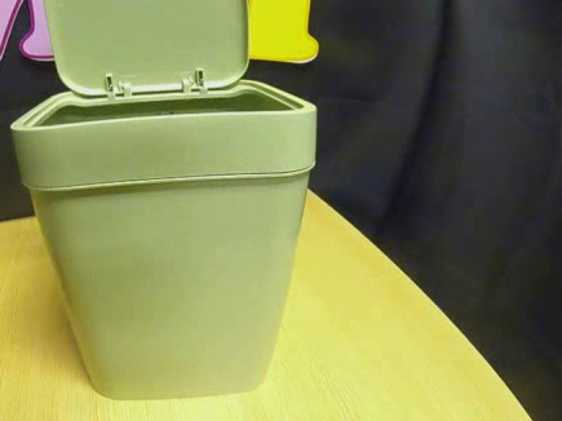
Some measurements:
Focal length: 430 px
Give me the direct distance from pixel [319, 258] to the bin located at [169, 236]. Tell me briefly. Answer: Somewhere around 37.1 centimeters.
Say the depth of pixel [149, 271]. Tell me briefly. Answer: Estimated at 27.0 centimeters.
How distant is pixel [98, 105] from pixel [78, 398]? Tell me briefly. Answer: Looks like 33.2 centimeters.
